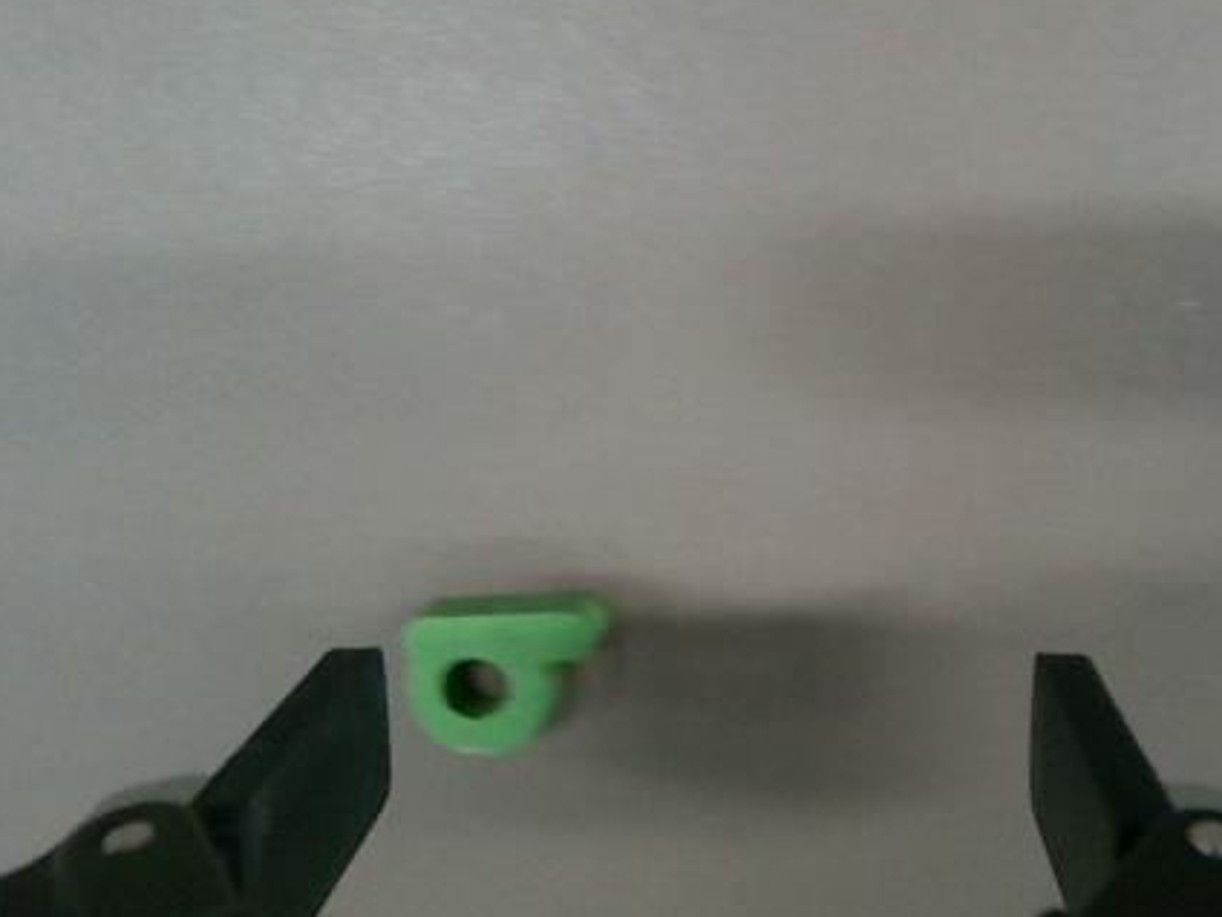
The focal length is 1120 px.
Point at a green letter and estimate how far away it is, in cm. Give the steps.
Location: (502, 667)
Edges: (406, 679), (570, 672)
Size in pixels = √((570 - 406)² + (679 - 672)²) = 164 px
Physical size ≈ 2.7 cm
Distance = focal length · physical size / size in pixels = 1120 · 2.7 / 164 = 18.4 cm
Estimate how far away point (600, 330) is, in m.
0.185
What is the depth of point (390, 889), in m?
0.198
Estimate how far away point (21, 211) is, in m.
0.192
